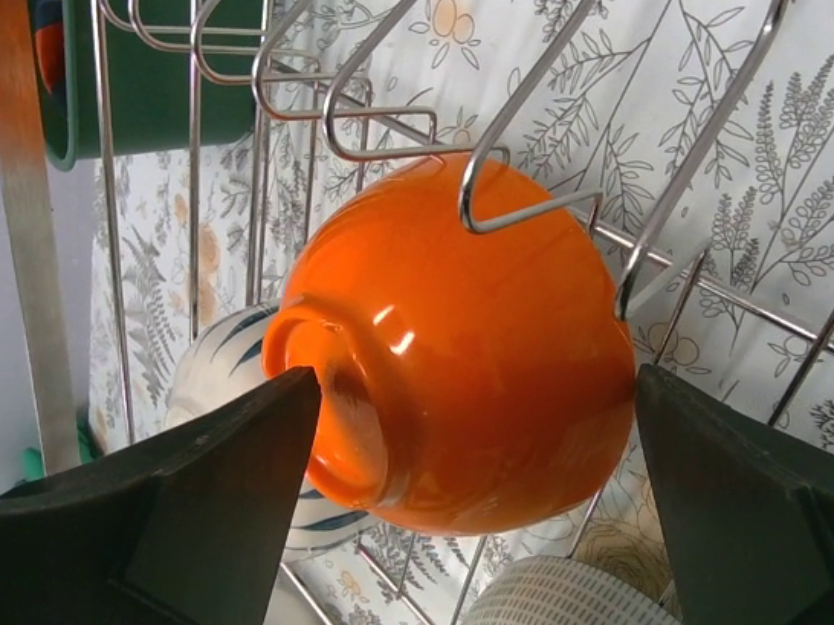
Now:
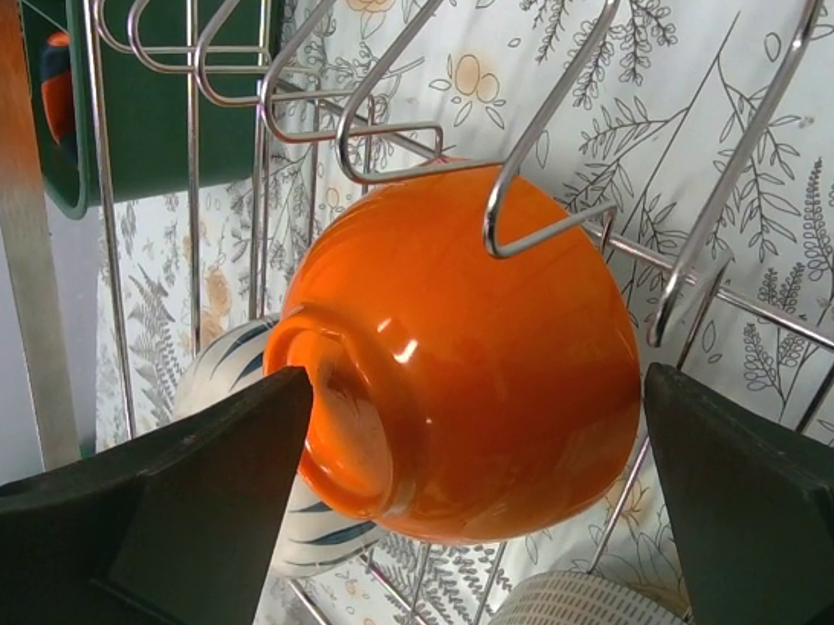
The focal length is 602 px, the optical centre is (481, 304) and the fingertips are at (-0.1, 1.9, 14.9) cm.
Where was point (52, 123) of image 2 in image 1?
[45, 72]
